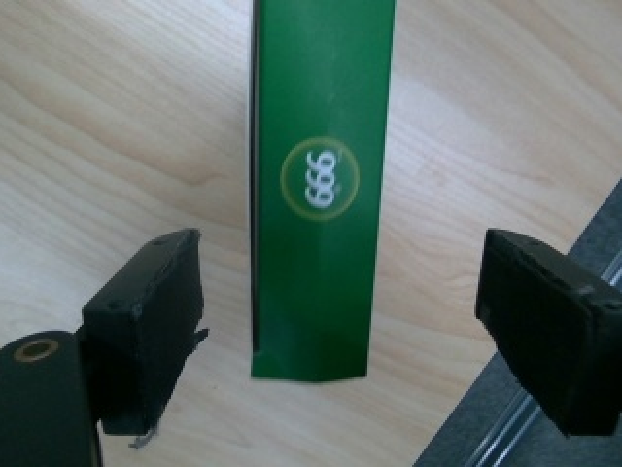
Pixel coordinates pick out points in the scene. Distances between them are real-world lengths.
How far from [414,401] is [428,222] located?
4.48 inches

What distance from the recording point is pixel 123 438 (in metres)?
0.246

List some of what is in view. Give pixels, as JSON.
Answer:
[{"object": "upright green box", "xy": [313, 183]}]

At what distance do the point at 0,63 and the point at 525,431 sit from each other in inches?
49.75

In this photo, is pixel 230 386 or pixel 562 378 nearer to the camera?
pixel 562 378

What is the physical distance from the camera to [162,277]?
0.253 ft

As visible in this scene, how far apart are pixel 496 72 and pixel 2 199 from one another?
268 millimetres

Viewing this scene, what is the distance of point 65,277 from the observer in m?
0.223

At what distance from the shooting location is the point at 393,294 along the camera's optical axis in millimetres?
249

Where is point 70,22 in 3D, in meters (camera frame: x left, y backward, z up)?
(0.115, -0.199, 0.101)

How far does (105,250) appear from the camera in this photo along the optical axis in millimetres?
223

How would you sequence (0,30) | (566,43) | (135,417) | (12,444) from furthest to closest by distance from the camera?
1. (566,43)
2. (0,30)
3. (135,417)
4. (12,444)

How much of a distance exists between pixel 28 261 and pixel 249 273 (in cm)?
11.6

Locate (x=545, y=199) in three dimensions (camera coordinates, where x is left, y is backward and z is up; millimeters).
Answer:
(-137, -248, 20)

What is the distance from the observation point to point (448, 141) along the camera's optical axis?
0.768ft

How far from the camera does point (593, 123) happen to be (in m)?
0.243

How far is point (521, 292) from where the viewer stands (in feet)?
0.278
